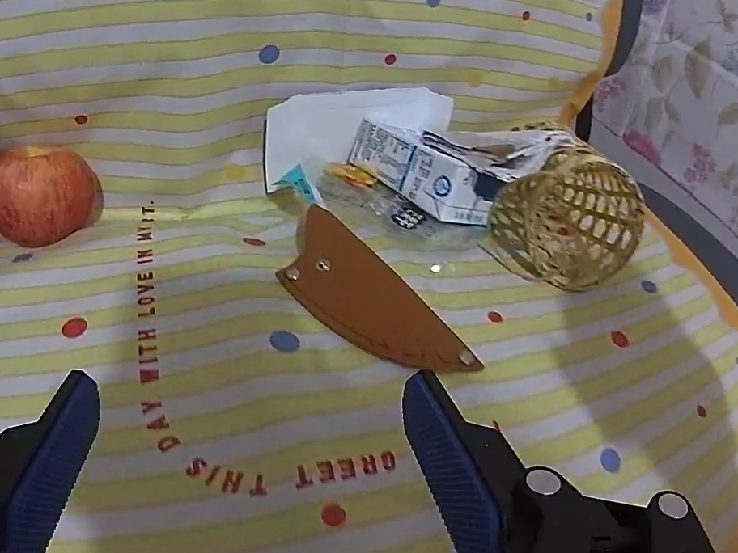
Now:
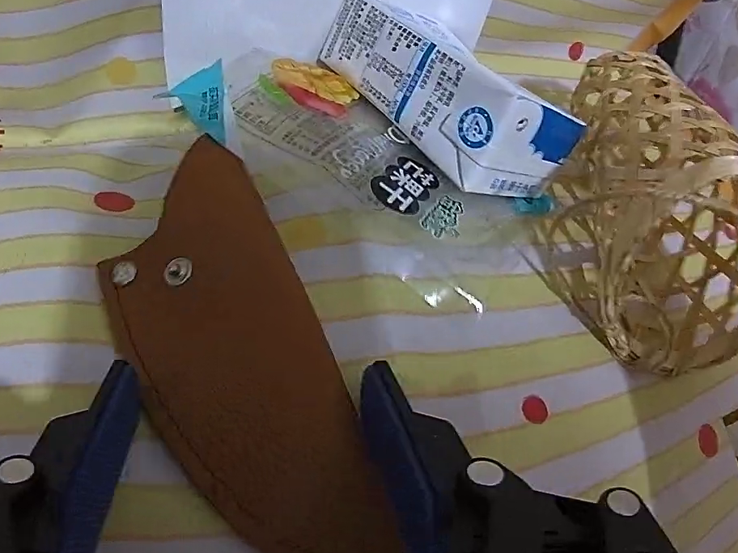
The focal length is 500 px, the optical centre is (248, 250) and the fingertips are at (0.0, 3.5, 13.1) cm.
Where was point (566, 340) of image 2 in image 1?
[510, 289]
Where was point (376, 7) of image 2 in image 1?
[381, 128]
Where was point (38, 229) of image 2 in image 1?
[219, 253]
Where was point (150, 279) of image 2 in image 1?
[308, 270]
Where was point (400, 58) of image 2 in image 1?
[398, 156]
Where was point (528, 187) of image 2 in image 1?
[475, 216]
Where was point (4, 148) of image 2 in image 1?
[157, 220]
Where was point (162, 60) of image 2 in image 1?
[262, 164]
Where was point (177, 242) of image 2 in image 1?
[318, 252]
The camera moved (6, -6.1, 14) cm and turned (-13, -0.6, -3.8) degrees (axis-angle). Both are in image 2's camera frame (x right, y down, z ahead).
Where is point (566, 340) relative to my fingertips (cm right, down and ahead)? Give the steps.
Match in image 1: (510, 289)
Lens distortion: large, but it has little effect on this depth
Without the rotation = (510, 289) rotated by (13, 0.6, 3.8) degrees = (518, 193)
Parallax in y = 193 - 340 = -147 px
Pixels from centre = 193 - 250 = -57 px
Depth = (focal length * move down - pixels from centre * move ahead) / parallax = (500 * (-6.1) - (-57) * 14) / (-147) = (-3050 - (-798)) / (-147) = -2252 / (-147) = 15.3 cm
Right of the camera ~ 11.6 cm
Down from the camera ~ 3.3 cm
Offset = (right, down, depth) - fingertips = (11.6, 3.3, 15.3) - (0.0, 3.5, 13.1) = (11.6, -0.2, 2.2) cm
Is that point where the fingertips would close? no
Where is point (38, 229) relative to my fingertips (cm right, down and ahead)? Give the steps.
Match in image 1: (219, 253)
Lens distortion: too large to triangulate
Depth ~ 16.2 cm
Right of the camera ~ -7.2 cm
Down from the camera ~ -0.8 cm
Offset = (right, down, depth) - fingertips = (-7.2, -0.8, 16.2) - (0.0, 3.5, 13.1) = (-7.2, -4.3, 3.1) cm
Is that point where the fingertips would close? no
